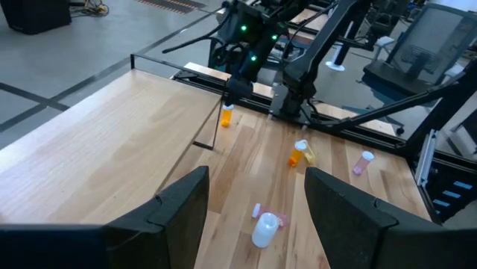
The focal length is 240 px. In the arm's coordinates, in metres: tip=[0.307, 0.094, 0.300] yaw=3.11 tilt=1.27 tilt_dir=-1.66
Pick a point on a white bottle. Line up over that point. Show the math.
White bottle: at (267, 224)
Where the gripper would land: below the picture
Error right in the picture ≈ 0.080 m
Error up in the picture ≈ 0.144 m
Picture right, in the arm's axes = (cos(yaw), sin(yaw)) = (cos(3.11), sin(3.11)) = (-1.000, 0.032)
Picture up, in the arm's axes = (-sin(yaw), cos(yaw)) = (-0.032, -1.000)
Move = error right × picture right + error up × picture up = 0.080 × (-1.000, 0.032) + 0.144 × (-0.032, -1.000) = (-0.085, -0.141) m
Target = tip + move = (0.307, 0.094) + (-0.085, -0.141) = (0.222, -0.047) m
Length of the move = √((-0.085)² + (-0.141)²) = 0.165 m
Lined up to begin with (within 0.02 m)? 0.165 ≥ 0.02, so no
